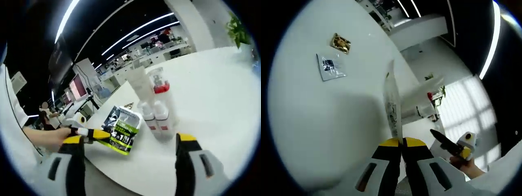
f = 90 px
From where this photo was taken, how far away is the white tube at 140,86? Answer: 0.209 m.
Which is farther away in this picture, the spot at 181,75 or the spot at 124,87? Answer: The spot at 124,87.
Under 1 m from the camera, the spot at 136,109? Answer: Yes.
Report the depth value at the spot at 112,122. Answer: 0.257 m.
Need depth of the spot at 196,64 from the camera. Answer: 0.444 m.
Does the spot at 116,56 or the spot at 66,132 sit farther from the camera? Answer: The spot at 116,56.
